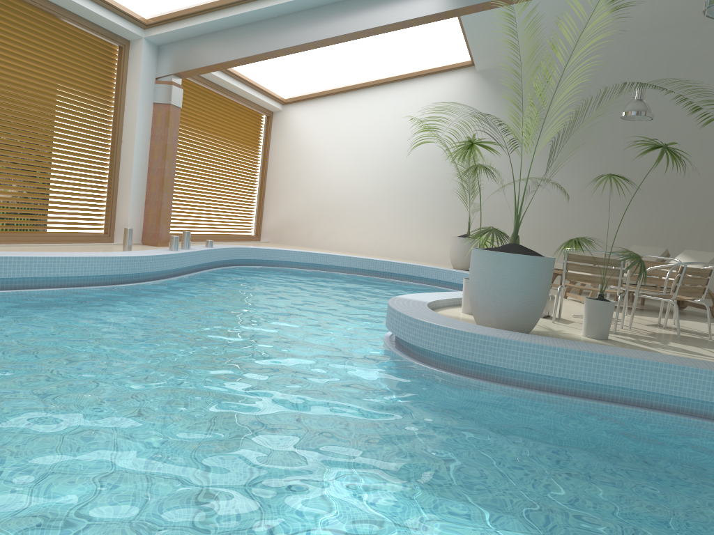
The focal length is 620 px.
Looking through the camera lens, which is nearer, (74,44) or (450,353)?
(450,353)

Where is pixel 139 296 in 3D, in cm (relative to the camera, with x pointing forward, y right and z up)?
(630, -222, -30)

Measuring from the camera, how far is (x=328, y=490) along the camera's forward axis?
92.0 inches

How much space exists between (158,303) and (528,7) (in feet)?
24.4

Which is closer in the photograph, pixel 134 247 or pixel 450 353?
pixel 450 353

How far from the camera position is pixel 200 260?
29.3 feet

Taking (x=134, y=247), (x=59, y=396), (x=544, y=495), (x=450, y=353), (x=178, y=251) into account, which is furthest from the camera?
(x=134, y=247)

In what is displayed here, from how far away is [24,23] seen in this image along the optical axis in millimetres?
7588

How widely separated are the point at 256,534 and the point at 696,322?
7.00m

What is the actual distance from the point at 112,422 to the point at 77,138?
276 inches

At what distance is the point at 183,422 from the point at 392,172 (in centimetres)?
1120

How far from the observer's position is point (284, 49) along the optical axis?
8.92 m

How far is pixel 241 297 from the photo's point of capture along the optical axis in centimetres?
700

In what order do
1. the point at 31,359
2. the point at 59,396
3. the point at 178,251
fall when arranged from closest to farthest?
1. the point at 59,396
2. the point at 31,359
3. the point at 178,251

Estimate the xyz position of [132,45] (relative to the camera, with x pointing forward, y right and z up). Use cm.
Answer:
(912, -332, 328)

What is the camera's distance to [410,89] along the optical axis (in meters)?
13.4

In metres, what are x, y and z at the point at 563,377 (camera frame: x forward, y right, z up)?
(4.22, 1.41, -0.75)

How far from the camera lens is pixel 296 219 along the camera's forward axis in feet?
46.7

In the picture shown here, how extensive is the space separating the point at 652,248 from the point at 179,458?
965cm

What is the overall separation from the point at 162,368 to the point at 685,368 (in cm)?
329

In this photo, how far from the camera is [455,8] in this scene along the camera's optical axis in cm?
823

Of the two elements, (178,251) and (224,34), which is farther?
(224,34)

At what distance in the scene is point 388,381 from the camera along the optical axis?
13.3 feet
